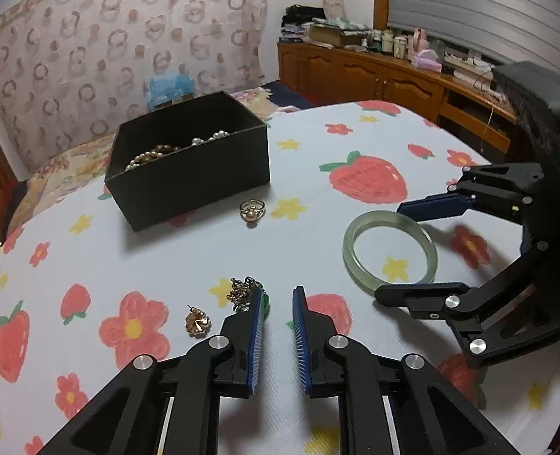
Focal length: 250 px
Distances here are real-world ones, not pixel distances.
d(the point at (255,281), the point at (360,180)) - 13.7 cm
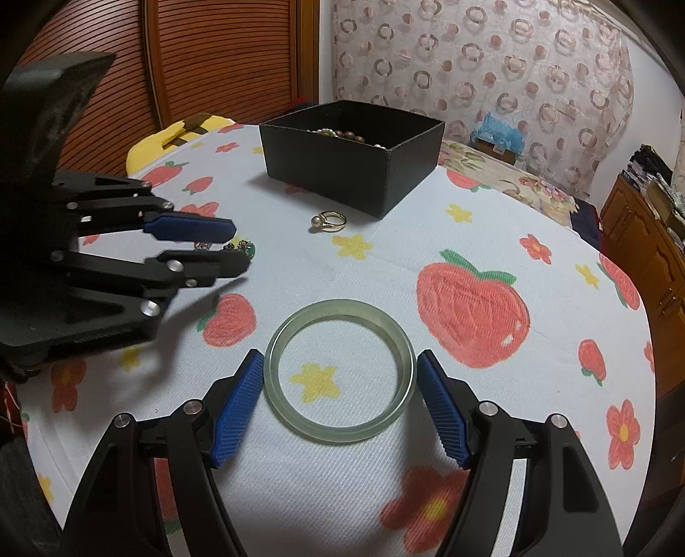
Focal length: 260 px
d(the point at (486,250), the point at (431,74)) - 198.2 cm
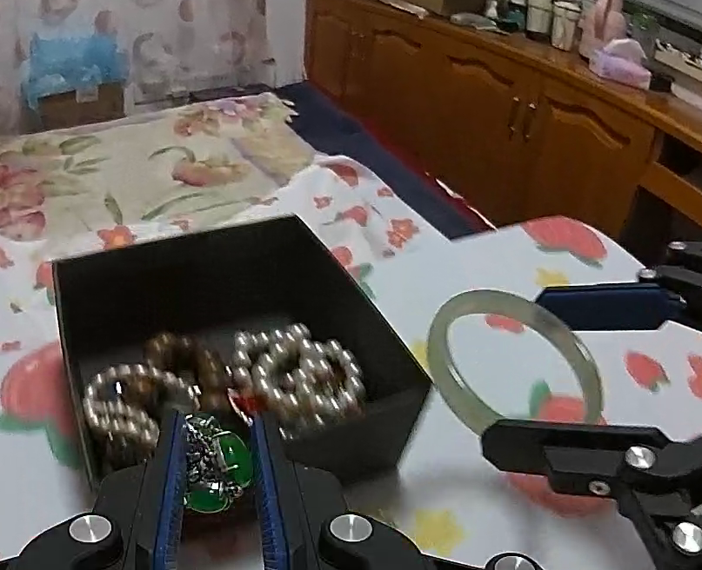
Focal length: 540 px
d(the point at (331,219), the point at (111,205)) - 40.9 cm
